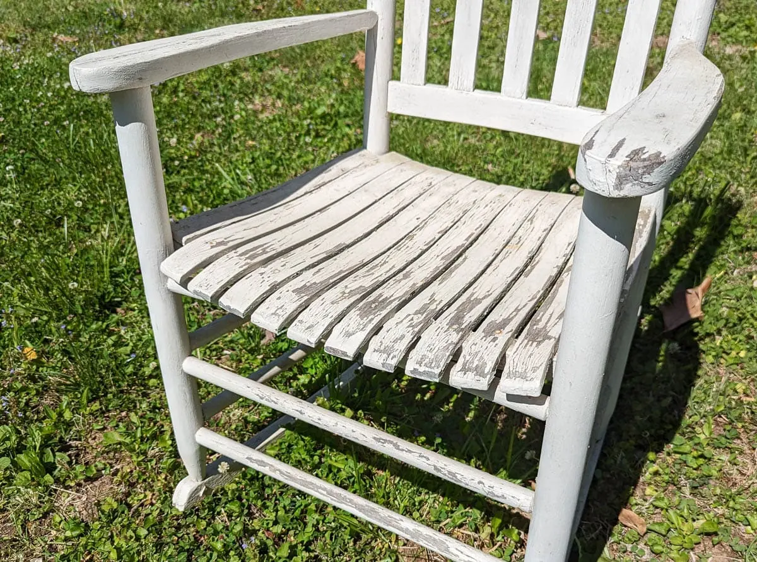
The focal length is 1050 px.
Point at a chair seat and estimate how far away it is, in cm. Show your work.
Pixel: (394, 268)
Opposite edges: (176, 238), (564, 290)
Apparent span = √((564 - 176)² + (290 - 238)²) = 391 px
Actual span ≈ 49.9 cm
Depth = focal length · actual span / apparent span = 1050 · 49.9 / 391 = 134.0 cm
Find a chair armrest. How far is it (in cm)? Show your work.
Pixel: (205, 51)
Opposite edges: (71, 78), (375, 14)
Apparent span = √((375 - 71)² + (78 - 14)²) = 311 px
Actual span ≈ 39.5 cm
Depth = focal length · actual span / apparent span = 1050 · 39.5 / 311 = 133.4 cm
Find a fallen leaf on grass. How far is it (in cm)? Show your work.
Pixel: (685, 305)
Opposite edges: (663, 328), (711, 280)
Apparent span = √((711 - 663)² + (328 - 280)²) = 68 px
Actual span ≈ 12.6 cm
Depth = focal length · actual span / apparent span = 1050 · 12.6 / 68 = 194.6 cm
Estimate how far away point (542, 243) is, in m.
1.41
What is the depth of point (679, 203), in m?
2.14
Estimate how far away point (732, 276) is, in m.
1.97
